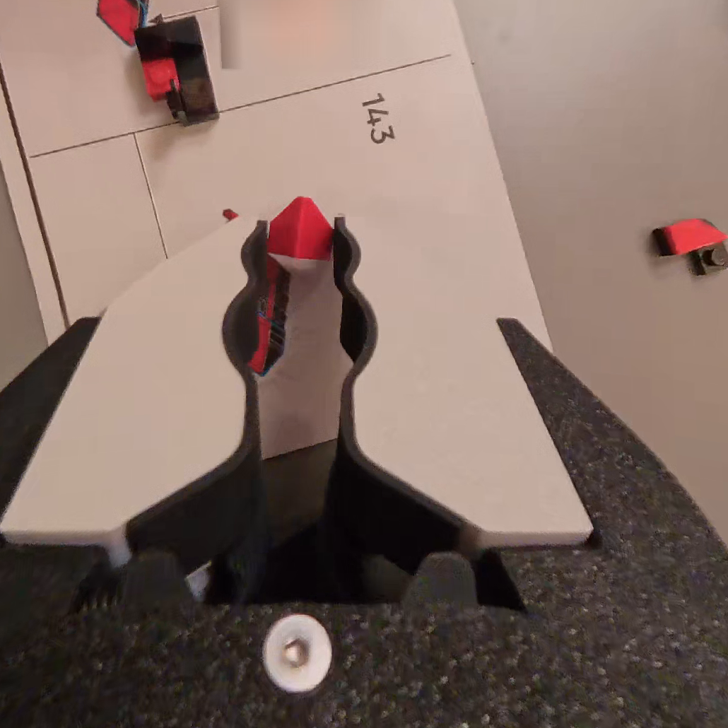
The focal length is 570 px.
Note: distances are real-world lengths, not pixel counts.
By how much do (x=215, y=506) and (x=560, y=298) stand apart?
0.118 meters

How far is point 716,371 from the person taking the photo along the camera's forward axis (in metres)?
0.170

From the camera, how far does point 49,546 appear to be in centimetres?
6.4

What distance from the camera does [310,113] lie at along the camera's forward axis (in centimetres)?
14.1

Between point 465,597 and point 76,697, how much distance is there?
0.120ft

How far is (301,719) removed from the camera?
0.170ft

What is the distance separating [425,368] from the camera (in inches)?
3.47

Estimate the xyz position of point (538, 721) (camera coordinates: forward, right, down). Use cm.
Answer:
(5.4, 1.4, 2.8)

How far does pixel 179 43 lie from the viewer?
122mm

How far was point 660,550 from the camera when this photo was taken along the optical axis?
2.78 inches

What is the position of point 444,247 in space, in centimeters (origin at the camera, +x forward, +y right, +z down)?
(15.2, 2.1, -3.3)

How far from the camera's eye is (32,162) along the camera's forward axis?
0.131 meters

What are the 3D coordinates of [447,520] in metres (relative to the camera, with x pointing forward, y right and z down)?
(0.071, 0.009, 0.017)

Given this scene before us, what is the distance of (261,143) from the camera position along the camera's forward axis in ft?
0.460
